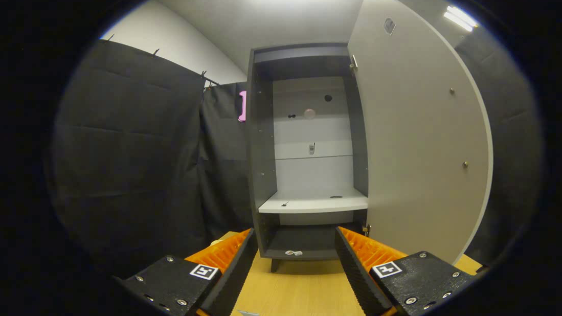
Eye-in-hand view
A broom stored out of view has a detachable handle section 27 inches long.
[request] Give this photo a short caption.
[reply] Gripper facing an open, nearly empty cabinet
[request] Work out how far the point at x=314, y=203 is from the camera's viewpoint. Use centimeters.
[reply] Approx. 49.0 cm.
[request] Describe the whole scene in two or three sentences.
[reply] A tall, dark-framed cabinet stands open with its pale door swung to the right, showing a nearly empty interior. Black curtains hang on the left, and the floor is a yellowish wood colour. The two gripper fingers, with orange parts and black-and-white markers, reach in from the bottom of the view.
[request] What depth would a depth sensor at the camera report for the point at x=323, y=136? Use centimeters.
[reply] Approx. 71.2 cm.
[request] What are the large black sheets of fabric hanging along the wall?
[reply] Curtains
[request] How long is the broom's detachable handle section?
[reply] 27 inches
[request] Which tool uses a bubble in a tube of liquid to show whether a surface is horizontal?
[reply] A spirit level
